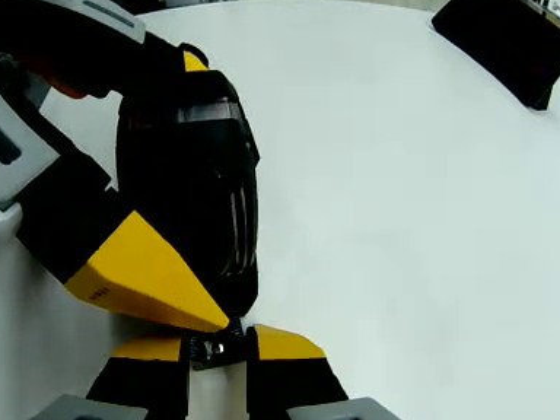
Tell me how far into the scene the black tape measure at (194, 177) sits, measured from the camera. The z-distance from the camera to the black tape measure at (194, 177) is 3.3 inches.
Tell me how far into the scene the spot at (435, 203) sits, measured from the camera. The z-distance from the camera to the spot at (435, 203) is 7.3 inches.
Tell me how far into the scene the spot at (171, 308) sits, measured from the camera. The z-distance from the camera to the spot at (171, 308) is 3.3 inches.
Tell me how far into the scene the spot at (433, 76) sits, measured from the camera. The z-distance from the camera to the spot at (433, 76) is 11.0 inches.
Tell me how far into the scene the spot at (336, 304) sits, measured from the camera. The z-distance from the camera to the spot at (336, 304) is 5.8 inches.
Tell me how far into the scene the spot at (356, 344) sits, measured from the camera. The z-distance from the camera to the spot at (356, 344) is 5.3 inches.
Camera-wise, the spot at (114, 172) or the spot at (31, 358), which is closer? The spot at (114, 172) and the spot at (31, 358) differ in depth, and the closer of them is the spot at (31, 358).
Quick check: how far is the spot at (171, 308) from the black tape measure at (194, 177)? The segment joining the spot at (171, 308) and the black tape measure at (194, 177) has a length of 1.6 inches.
